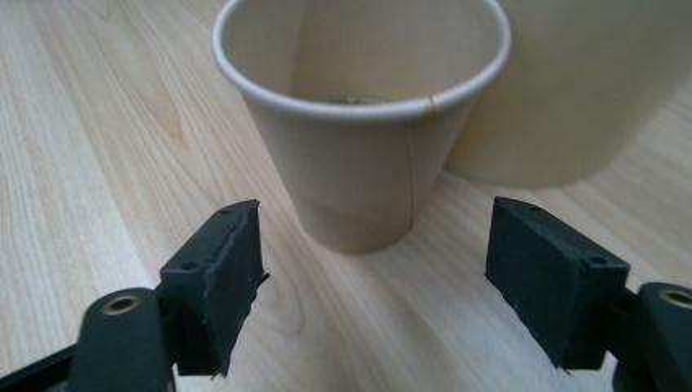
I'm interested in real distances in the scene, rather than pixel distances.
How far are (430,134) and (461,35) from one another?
0.160ft

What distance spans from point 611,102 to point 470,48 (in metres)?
0.057

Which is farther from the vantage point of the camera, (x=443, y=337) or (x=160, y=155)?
(x=160, y=155)

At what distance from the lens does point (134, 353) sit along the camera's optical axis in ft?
0.168

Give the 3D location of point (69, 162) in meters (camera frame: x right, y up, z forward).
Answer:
(-0.137, 0.016, 0.175)

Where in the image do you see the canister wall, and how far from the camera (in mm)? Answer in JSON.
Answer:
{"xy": [588, 90], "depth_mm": 121}

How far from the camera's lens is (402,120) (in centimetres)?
7.9

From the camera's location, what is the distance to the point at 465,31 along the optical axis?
11.4cm

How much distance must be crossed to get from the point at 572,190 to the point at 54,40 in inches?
12.76

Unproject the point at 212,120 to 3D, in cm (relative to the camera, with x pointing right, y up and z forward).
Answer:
(-7.1, 4.1, 19.0)

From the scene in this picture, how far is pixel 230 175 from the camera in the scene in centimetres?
16.8

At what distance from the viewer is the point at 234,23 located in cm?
9.9

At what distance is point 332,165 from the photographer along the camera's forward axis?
3.69 inches

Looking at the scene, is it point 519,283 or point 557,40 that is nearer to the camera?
point 519,283

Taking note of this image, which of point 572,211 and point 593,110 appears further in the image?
point 572,211

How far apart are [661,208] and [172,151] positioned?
22.8cm

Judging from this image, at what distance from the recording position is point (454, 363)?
0.397 feet

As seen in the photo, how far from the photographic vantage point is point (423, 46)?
0.131 m
